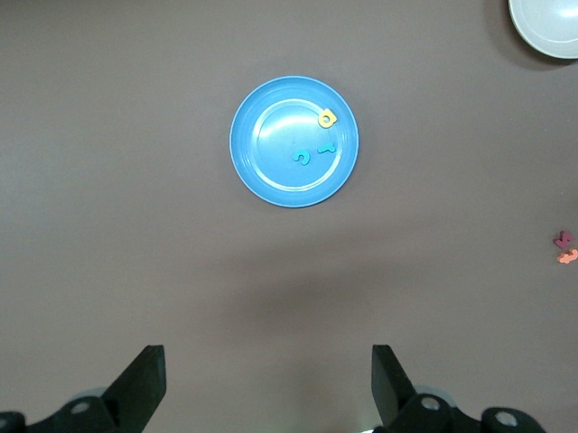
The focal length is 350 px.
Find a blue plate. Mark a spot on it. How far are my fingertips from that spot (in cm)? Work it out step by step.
Where the fingertips would meet: pixel (269, 352), depth ≈ 16.4 cm
Blue plate: pixel (293, 153), depth ≈ 55.3 cm
Ahead = object depth − fingertip depth = 55.3 − 16.4 = 38.9 cm
Right of the fingertips ≈ 1.4 cm
Down from the fingertips ≈ -16.8 cm
Total distance = √(ahead² + right² + down²) = √(38.9² + 1.4² + (-16.8)²) = 42.4 cm
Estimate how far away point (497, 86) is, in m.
0.537
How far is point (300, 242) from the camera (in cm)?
58.5
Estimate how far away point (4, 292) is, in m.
0.613
